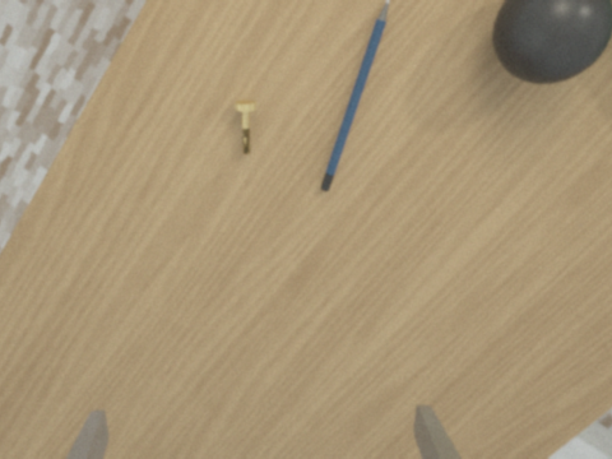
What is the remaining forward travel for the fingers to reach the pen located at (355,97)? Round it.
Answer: 30 centimetres.
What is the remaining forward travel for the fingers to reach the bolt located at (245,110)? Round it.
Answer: 29 centimetres.
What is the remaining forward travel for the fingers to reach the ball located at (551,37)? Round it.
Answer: 24 centimetres.
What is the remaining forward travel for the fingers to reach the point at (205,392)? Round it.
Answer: 31 centimetres.
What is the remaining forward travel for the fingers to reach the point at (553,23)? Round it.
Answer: 24 centimetres.
